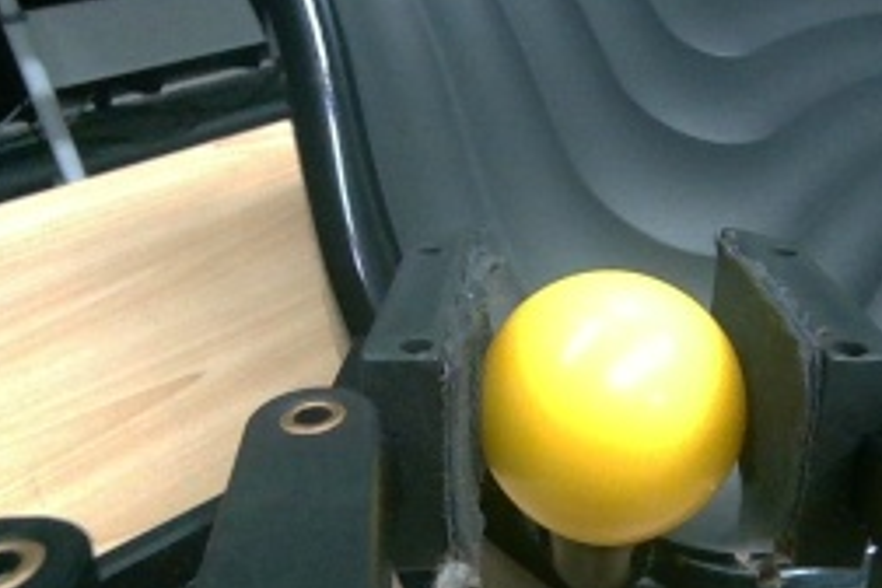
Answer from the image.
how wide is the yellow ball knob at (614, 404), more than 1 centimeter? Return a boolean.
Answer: true
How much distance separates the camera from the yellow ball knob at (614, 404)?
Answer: ~8.2 centimeters
